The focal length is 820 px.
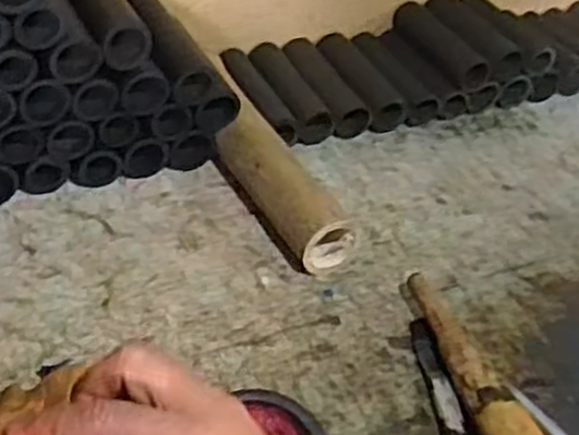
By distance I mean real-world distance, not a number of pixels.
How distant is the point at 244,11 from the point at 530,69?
421 mm

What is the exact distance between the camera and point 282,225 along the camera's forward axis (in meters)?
0.89

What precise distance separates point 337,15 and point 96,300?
0.60m

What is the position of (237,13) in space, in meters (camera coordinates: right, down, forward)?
(-0.072, -0.281, 1.106)

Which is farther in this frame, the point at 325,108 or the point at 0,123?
the point at 325,108

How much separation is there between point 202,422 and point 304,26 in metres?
0.90

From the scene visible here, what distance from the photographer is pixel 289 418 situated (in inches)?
24.44

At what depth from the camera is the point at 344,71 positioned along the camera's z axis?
117.0 centimetres

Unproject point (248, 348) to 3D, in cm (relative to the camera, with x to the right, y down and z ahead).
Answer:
(-4.0, 12.2, 78.8)

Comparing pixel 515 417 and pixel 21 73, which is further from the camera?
pixel 21 73

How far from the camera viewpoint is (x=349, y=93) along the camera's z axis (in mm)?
1107

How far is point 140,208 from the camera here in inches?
36.65

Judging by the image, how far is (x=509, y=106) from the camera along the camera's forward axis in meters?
1.23

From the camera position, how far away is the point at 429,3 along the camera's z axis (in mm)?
1250

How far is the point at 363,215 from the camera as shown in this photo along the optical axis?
3.195 feet

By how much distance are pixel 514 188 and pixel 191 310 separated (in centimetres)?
48.9

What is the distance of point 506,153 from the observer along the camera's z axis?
114.7 centimetres

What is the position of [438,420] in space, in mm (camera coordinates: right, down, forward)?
(131, 178, 757)

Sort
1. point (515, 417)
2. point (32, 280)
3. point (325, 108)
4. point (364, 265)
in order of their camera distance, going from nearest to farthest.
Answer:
point (515, 417)
point (32, 280)
point (364, 265)
point (325, 108)

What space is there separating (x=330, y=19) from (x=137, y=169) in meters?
0.40

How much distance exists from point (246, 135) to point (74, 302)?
28.1 cm

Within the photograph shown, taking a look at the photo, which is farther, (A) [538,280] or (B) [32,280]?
(A) [538,280]

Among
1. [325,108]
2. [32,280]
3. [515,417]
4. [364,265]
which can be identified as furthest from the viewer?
[325,108]
